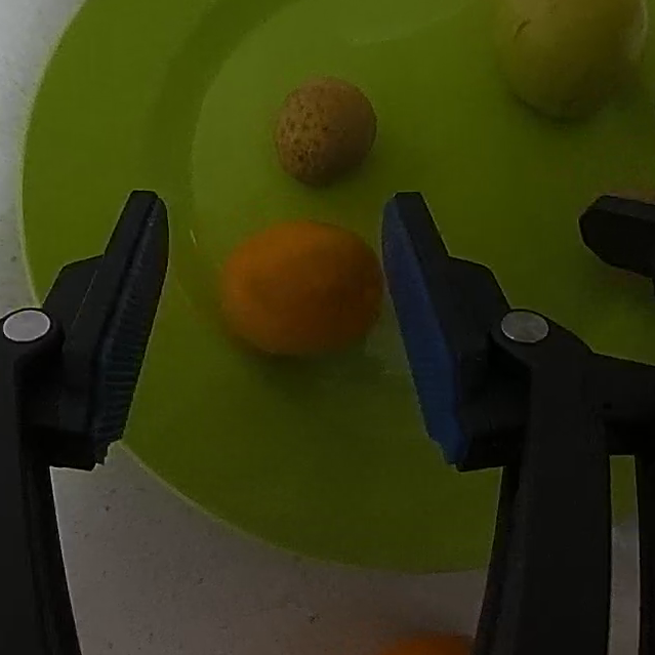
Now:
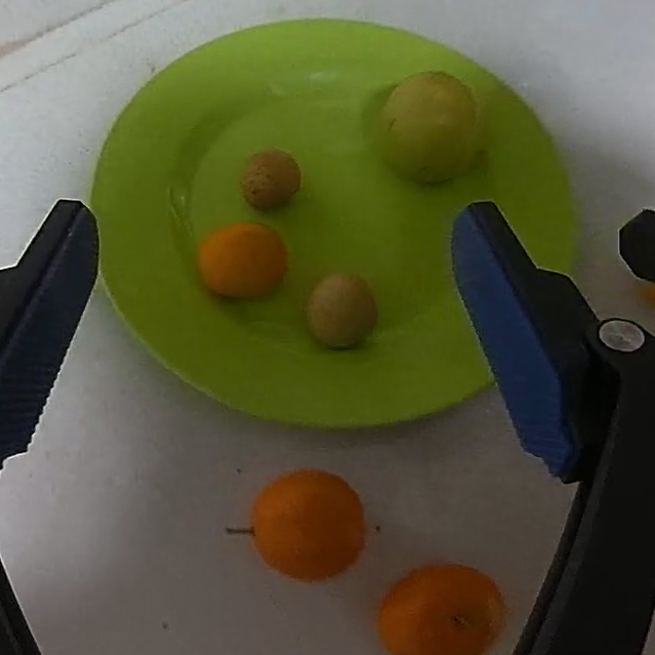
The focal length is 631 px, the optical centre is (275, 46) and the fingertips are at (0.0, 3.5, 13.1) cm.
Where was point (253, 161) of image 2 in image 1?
[296, 103]
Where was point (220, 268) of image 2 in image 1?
[259, 300]
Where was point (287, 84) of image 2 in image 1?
out of view
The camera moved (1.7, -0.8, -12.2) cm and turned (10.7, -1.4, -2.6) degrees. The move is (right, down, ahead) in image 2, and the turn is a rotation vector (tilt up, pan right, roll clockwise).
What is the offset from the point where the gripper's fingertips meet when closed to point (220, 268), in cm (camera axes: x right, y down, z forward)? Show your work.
Match in image 1: (259, 300)
Lens distortion: large, but it mostly cancels out here
Without the rotation = (259, 300) rotated by (-10.7, 1.4, 2.6) degrees = (258, 449)
Disparity in y = 449 - 268 = 181 px
Pixels from centre = 449 - 46 = 403 px
Depth = (focal length * move down - pixels from centre * move ahead) / disparity = (631 * (-0.8) - 403 * (-12.2)) / 181 = (-504.8 - (-4916.6)) / 181 = 4411.8 / 181 = 24.4 cm
Right of the camera: about -2.2 cm
Down from the camera: about 9.0 cm
Offset = (right, down, depth) - fingertips = (-2.2, 9.0, 24.4) - (0.0, 3.5, 13.1) = (-2.2, 5.5, 11.3) cm
Would closing now pinch that exact spot? no
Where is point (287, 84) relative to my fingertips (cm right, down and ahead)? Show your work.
Match in image 1: out of view, so can't triangulate
Depth: about 33.9 cm
Right of the camera = (x - centre x) * depth / focal length = (287 - 275) * 33.9 / 631 = 0.6 cm
Down from the camera = (y - centre y) * depth / focal length = (84 - 46) * 33.9 / 631 = 2.0 cm
Offset = (right, down, depth) - fingertips = (0.6, 2.0, 33.9) - (0.0, 3.5, 13.1) = (0.6, -1.5, 20.8) cm
Would closing now pinch that exact spot? no
